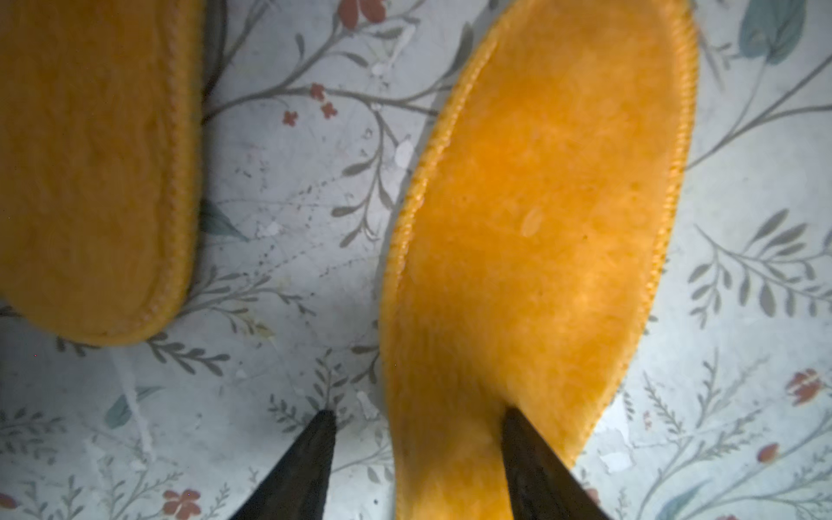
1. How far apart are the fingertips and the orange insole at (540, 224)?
7.0 cm.
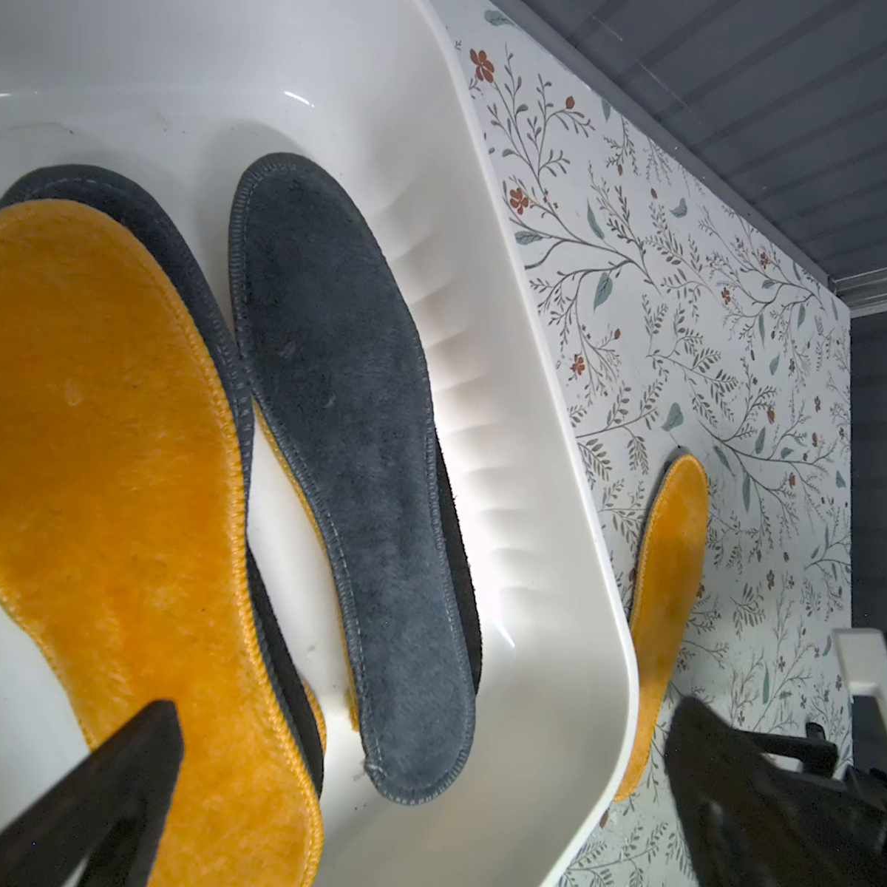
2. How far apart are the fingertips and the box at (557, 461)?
15.1 cm.
